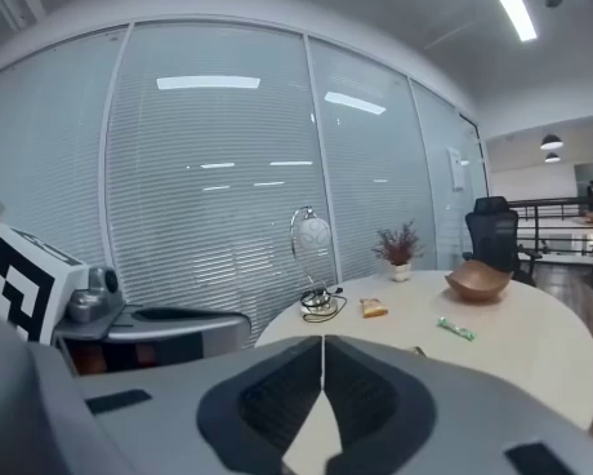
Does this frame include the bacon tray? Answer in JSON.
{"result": false}
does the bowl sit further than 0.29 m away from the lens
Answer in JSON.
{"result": true}
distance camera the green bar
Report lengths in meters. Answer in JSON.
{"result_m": 0.369}
